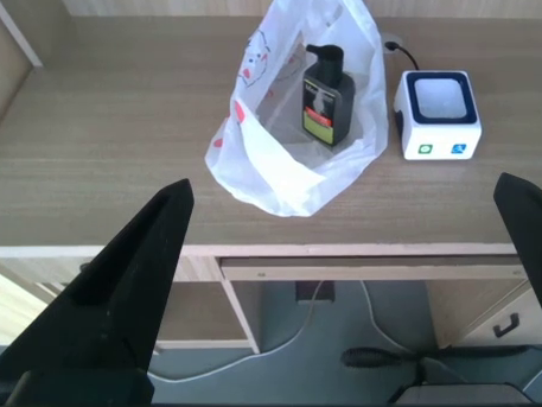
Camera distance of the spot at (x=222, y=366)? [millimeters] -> ~1001 millimeters
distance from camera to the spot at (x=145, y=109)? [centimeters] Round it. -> ~57 centimeters
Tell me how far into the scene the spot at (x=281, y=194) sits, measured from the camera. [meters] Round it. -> ~0.42 meters
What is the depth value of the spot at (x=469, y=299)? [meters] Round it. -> ~0.79 meters
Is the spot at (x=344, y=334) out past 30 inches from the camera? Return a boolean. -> True
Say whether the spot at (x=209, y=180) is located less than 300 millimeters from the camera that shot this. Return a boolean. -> False
